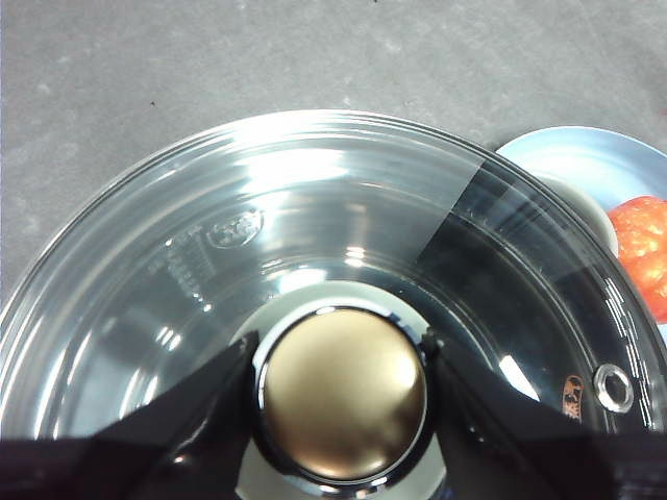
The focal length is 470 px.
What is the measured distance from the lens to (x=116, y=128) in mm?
366

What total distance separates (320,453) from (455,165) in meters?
0.123

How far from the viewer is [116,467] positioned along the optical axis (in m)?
0.066

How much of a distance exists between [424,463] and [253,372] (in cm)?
4.7

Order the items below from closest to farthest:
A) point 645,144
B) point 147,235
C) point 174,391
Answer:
point 174,391 → point 147,235 → point 645,144

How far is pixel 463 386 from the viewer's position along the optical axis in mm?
100

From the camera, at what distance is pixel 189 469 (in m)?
0.088

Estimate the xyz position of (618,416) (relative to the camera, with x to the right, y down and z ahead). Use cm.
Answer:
(9.1, 5.4, 15.6)

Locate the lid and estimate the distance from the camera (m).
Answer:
[313,228], 0.191 m

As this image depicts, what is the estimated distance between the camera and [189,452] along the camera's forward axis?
8.8 centimetres

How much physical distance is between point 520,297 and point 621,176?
23.8 cm

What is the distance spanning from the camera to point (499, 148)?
1.208 feet

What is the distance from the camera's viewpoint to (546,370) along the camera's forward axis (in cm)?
17.3

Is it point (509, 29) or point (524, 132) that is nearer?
point (524, 132)

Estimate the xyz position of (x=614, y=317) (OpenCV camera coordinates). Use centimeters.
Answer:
(9.4, 2.3, 16.5)

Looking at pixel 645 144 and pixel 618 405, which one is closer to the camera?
pixel 618 405

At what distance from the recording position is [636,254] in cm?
28.0
